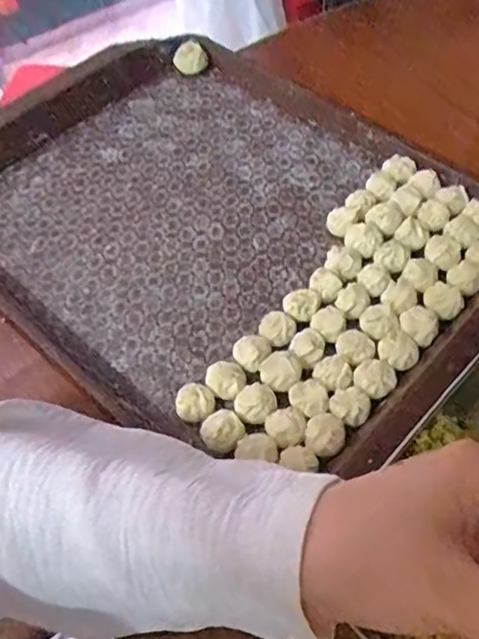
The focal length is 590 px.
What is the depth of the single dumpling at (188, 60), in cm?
54.2
